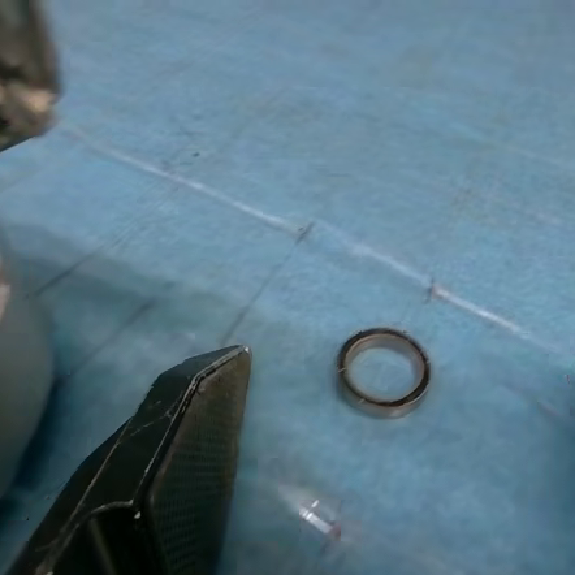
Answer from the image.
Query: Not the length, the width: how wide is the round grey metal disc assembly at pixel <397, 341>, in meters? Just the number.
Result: 0.019
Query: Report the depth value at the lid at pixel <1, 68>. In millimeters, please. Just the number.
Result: 66
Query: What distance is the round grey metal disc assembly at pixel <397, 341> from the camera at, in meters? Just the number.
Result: 0.112
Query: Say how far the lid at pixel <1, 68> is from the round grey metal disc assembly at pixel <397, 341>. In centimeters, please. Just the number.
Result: 8.1
